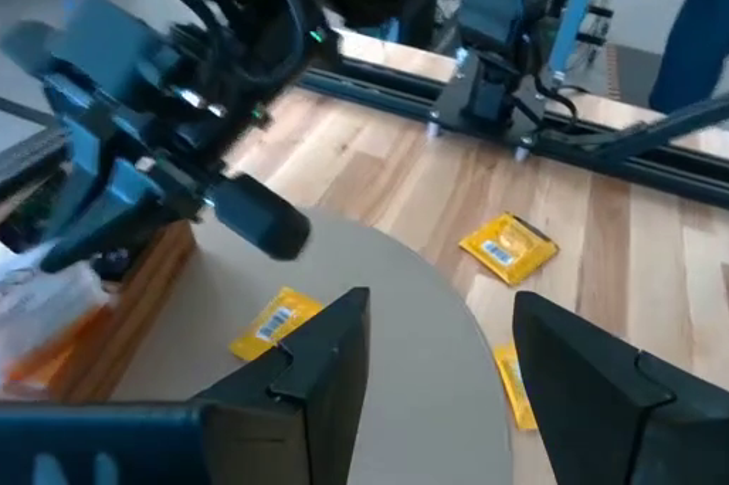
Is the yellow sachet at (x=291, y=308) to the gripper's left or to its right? Going by the photo, left.
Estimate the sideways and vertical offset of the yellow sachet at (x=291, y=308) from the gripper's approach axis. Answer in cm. It's 10.4 cm to the left and 12.1 cm down.
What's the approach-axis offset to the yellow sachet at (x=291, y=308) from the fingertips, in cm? Approximately 22.0 cm.
